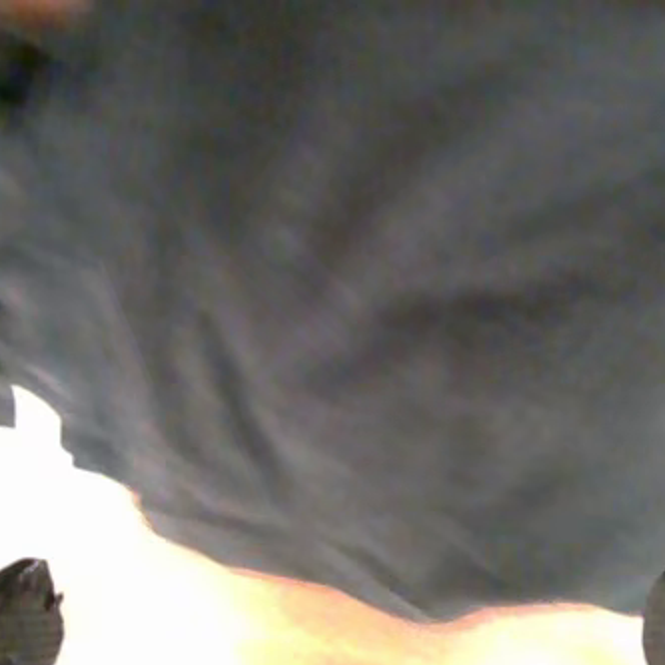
From the wrist camera, does the shirt at (x=416, y=300) show up left or right of the gripper?
right

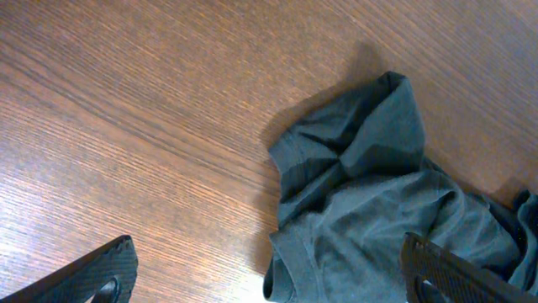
From the wrist camera, does the crumpled sleeve at (x=369, y=168) show up left or right of the gripper?
right

